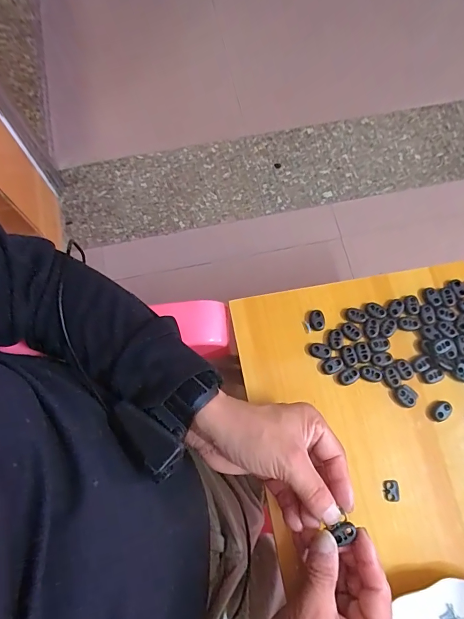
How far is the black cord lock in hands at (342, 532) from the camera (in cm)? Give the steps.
Opposite edges: (336, 522), (350, 545)
Actual size ≈ 2.0 cm
Size in pixels = √((350 - 336)² + (545 - 522)²) = 27 px
Focal length ≈ 380 px
Distance = focal length × actual size / size in pixels = 380 × 2.0 / 27 = 28.1 cm
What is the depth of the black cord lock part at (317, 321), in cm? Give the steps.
Opposite edges: (316, 309), (316, 331)
Actual size ≈ 2.3 cm
Size in pixels = 331 - 309 = 22 px
Distance = focal length × actual size / size in pixels = 380 × 2.3 / 22 = 39.7 cm
